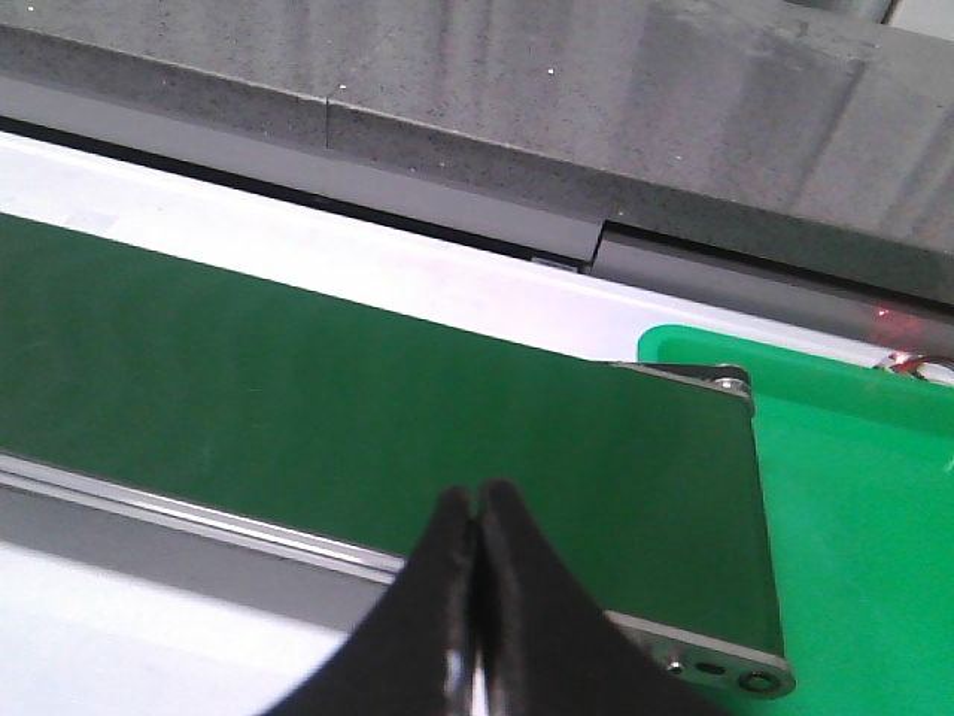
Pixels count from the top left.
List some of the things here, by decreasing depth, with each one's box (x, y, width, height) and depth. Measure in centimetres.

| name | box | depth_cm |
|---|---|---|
| dark green board | [639, 327, 315, 389] | 47.1 |
| dark green board | [0, 216, 781, 437] | 34.5 |

